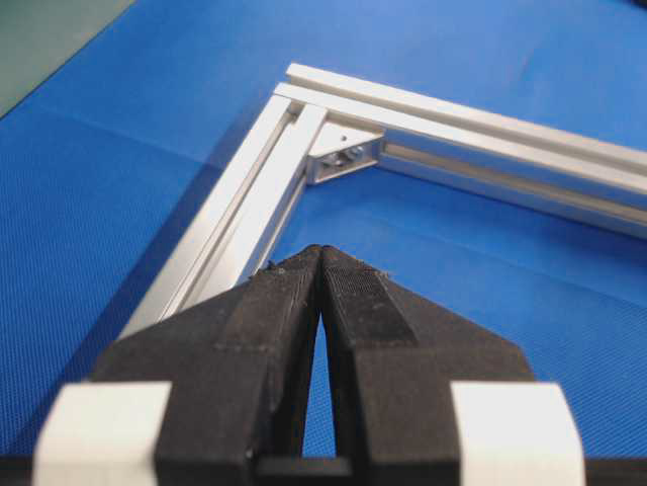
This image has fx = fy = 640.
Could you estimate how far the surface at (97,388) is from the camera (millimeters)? approximately 68 millimeters
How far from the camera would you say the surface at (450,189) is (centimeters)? approximately 32.1 centimeters
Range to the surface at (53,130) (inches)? approximately 13.1 inches
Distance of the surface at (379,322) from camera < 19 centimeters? yes
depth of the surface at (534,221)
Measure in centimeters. approximately 31.0 centimeters
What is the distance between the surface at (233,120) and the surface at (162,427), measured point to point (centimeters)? approximately 29.6 centimeters
